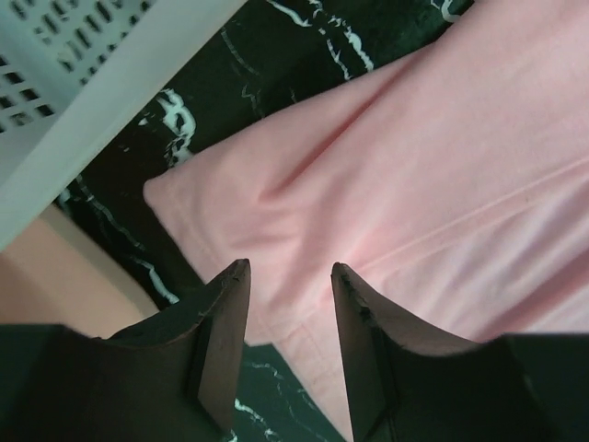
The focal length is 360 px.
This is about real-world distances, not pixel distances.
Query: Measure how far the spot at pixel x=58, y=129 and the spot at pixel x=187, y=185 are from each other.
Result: Best guess: 11.3 cm.
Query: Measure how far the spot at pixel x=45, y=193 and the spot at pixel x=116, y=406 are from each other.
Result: Best guess: 9.1 cm.
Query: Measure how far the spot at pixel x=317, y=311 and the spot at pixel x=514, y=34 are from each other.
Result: Best guess: 18.6 cm.
